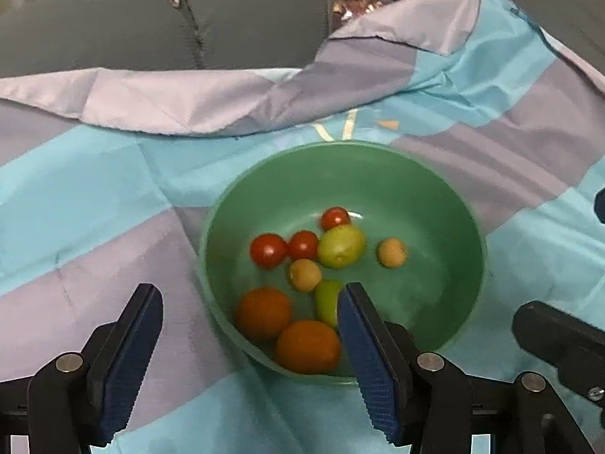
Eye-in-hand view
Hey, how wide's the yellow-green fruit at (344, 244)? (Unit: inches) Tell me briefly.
Approximately 1.7 in.

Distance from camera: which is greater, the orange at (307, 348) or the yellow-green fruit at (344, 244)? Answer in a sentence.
My answer is the yellow-green fruit.

